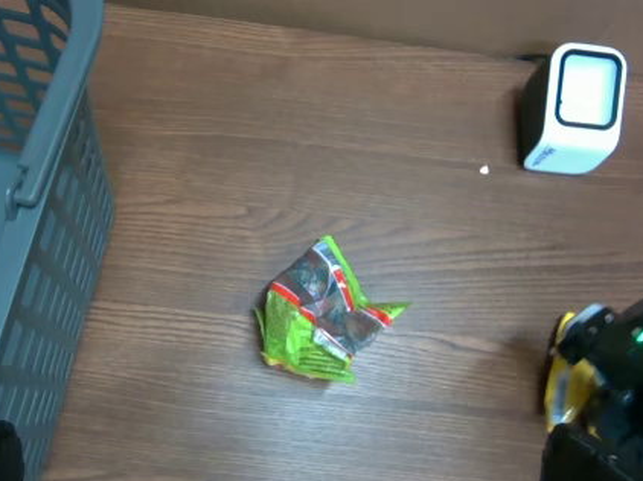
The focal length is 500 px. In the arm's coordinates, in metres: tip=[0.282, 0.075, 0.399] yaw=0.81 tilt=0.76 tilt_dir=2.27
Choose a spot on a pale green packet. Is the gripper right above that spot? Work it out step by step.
Pale green packet: at (322, 321)
Going straight down, the gripper lands at: (230, 433)
Offset right in the picture: about 0.085 m
Offset up in the picture: about 0.105 m
Picture right, in the arm's axes = (cos(yaw), sin(yaw)) = (cos(0.81), sin(0.81)) = (0.689, 0.724)
Picture up, in the arm's axes = (-sin(yaw), cos(yaw)) = (-0.724, 0.689)
Move = offset right * picture right + offset up * picture up = 0.085 * (0.689, 0.724) + 0.105 * (-0.724, 0.689) = (-0.017, 0.134) m
Goal = tip + move = (0.282, 0.075) + (-0.017, 0.134) = (0.265, 0.209) m
Distance to move = sqrt((-0.017)^2 + 0.134^2) = 0.135 m
Lined up (within 0.02 m)? 0.135 >= 0.02, so no
